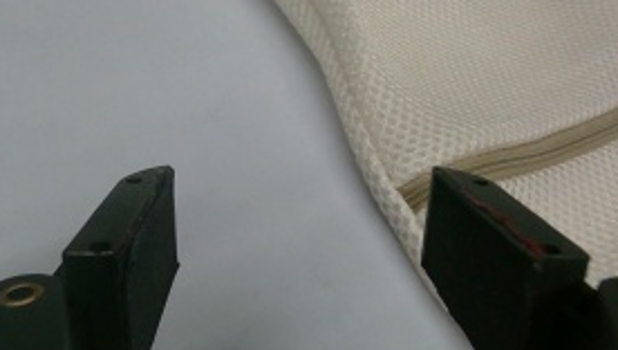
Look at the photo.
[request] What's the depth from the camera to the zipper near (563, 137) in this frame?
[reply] 21.4 centimetres, roughly.
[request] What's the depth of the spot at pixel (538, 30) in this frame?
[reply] 26.0 centimetres, roughly.
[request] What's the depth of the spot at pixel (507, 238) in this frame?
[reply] 7.9 centimetres, roughly.
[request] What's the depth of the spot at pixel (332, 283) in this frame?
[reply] 15.9 centimetres, roughly.
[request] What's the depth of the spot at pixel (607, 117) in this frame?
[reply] 23.0 centimetres, roughly.
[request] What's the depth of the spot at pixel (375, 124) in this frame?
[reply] 18.4 centimetres, roughly.
